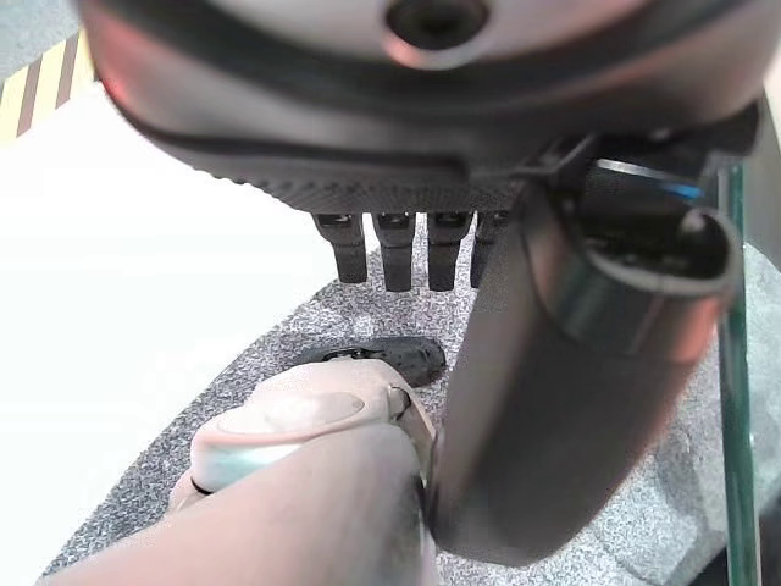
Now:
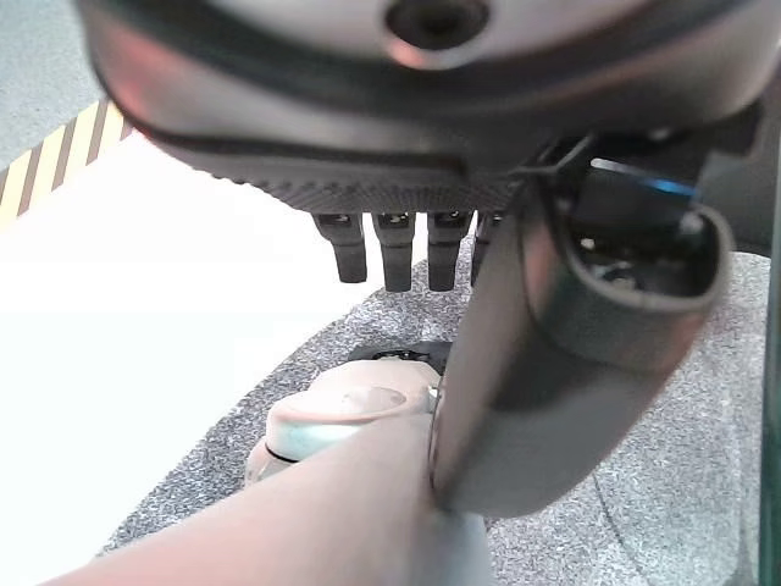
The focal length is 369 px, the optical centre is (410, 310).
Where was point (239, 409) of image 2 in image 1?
[174, 429]
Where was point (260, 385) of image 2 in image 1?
[197, 400]
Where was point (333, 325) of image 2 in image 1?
[277, 327]
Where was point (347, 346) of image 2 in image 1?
[294, 349]
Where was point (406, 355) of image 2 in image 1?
[359, 354]
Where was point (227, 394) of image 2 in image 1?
[159, 414]
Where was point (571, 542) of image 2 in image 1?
hidden
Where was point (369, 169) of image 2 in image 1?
on the gripper
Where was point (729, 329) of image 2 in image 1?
hidden
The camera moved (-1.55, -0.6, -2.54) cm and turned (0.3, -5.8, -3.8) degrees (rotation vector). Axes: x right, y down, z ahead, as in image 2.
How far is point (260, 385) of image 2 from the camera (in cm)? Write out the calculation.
Same point in image 1: (197, 400)
Lens distortion: small
Corrected for the turn = (197, 400) rotated by (-0.3, 5.8, 3.8) degrees = (239, 385)
Shift in x = 239 - 260 = -21 px
Pixels from centre = 239 - 410 = -171 px
Depth = (focal length * move right - pixels from centre * move ahead) / shift = (369 * (-1.55) - (-171) * (-2.54)) / (-21) = (-571.95 - 434.34) / (-21) = -1006.29 / (-21) = 47.9 cm
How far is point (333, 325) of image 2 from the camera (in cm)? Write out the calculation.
Same point in image 1: (277, 327)
Lens distortion: small
Corrected for the turn = (277, 327) rotated by (-0.3, 5.8, 3.8) degrees = (317, 321)
Shift in x = 317 - 333 = -16 px
Pixels from centre = 317 - 410 = -93 px
Depth = (focal length * move right - pixels from centre * move ahead) / shift = (369 * (-1.55) - (-93) * (-2.54)) / (-16) = (-571.95 - 236.22) / (-16) = -808.17 / (-16) = 50.5 cm
